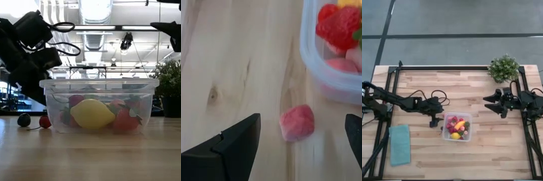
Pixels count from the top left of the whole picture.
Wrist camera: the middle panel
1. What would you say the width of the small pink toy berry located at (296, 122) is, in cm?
Somewhere near 2.7cm.
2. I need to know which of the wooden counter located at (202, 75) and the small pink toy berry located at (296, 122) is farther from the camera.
The wooden counter.
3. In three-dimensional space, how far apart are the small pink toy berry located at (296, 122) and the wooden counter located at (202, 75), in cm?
Approximately 10.2cm.
